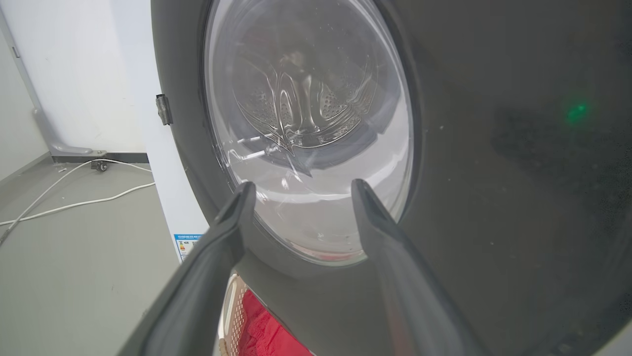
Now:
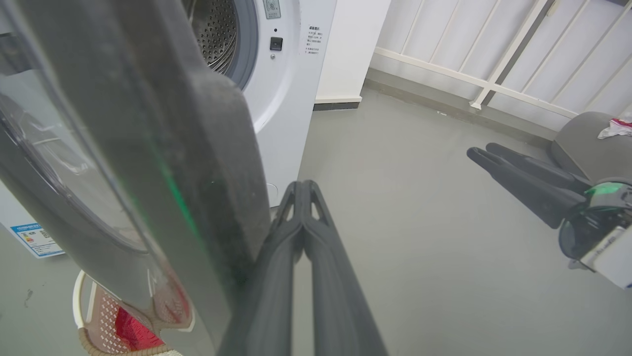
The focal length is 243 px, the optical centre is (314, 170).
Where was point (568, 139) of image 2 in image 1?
out of view
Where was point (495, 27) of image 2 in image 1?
out of view
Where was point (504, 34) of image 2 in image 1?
out of view
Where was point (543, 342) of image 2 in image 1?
out of view
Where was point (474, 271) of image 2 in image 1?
out of view
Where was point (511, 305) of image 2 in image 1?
out of view
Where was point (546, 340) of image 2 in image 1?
out of view
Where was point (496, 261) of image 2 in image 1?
out of view
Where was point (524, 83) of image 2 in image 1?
out of view
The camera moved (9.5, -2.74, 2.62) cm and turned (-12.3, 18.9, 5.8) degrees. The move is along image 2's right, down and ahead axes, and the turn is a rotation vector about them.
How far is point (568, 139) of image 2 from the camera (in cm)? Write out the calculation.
In image 1: out of view, so can't triangulate
Estimated depth ≈ 146.6 cm
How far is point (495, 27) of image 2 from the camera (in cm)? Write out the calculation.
In image 1: out of view, so can't triangulate
Estimated depth ≈ 144.1 cm
